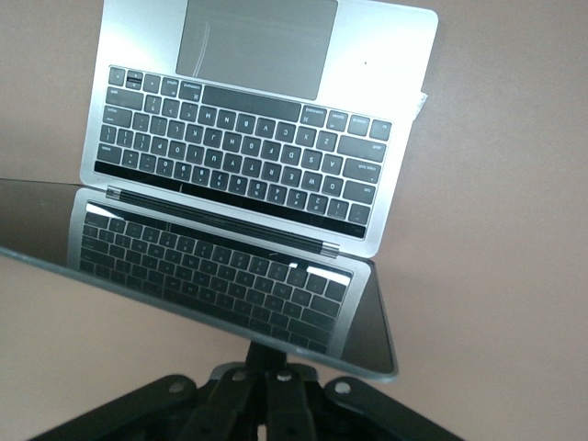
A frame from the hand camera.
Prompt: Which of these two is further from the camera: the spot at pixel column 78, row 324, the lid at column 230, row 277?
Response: The spot at pixel column 78, row 324

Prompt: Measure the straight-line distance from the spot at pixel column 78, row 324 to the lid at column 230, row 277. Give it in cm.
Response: 27.5 centimeters

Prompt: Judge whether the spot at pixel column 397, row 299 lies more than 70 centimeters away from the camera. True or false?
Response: False

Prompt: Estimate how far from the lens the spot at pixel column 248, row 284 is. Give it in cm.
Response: 20.2 centimeters

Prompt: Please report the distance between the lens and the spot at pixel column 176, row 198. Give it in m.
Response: 0.343 meters

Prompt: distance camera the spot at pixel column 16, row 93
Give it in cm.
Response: 36.9 centimeters

